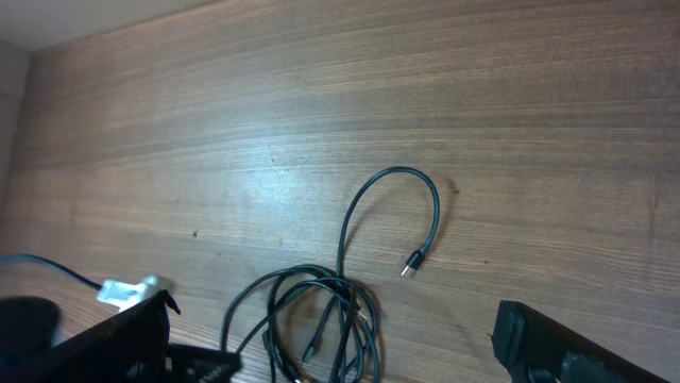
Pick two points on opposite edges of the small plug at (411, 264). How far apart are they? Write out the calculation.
Actual size ≈ 3.2 cm
Edges: (404, 276), (420, 252)
Size in the image = sqrt((420 - 404)^2 + (276 - 252)^2) = 29 px
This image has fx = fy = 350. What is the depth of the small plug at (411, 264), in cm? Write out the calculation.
Depth = focal length * actual size / size in the image = 350 * 3.2 / 29 = 38.6 cm
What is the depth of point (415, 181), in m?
0.388
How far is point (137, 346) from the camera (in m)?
0.080
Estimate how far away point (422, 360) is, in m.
0.360
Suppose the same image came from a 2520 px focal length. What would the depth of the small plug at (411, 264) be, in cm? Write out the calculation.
Depth = focal length * actual size / size in the image = 2520 * 3.2 / 29 = 278.1 cm
